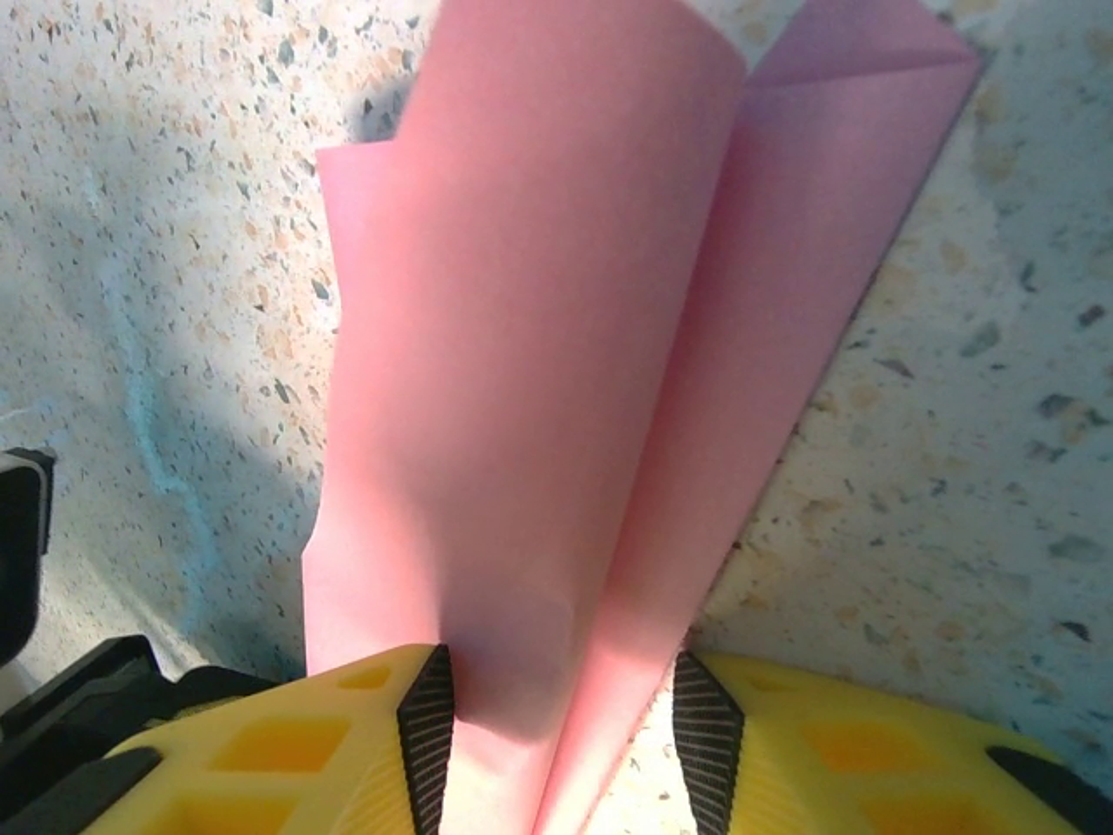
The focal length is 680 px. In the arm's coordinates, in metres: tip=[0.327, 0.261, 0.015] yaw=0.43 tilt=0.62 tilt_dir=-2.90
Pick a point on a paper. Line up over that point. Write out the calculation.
Paper: at (515, 244)
Where the gripper would land: (578, 668)
Offset right in the picture ≈ -0.006 m
Offset up in the picture ≈ 0.058 m
Picture right, in the arm's axes = (cos(yaw), sin(yaw)) = (cos(0.43), sin(0.43)) = (0.909, 0.417)
Picture up, in the arm's axes = (-sin(yaw), cos(yaw)) = (-0.417, 0.909)
Move = offset right × picture right + offset up × picture up = -0.006 × (0.909, 0.417) + 0.058 × (-0.417, 0.909) = (-0.030, 0.050) m
Goal = tip + move = (0.327, 0.261) + (-0.030, 0.050) = (0.297, 0.311) m
Length of the move = √((-0.030)² + 0.050²) = 0.058 m
Lined up before moving (within 0.02 m)? 0.058 ≥ 0.02, so no
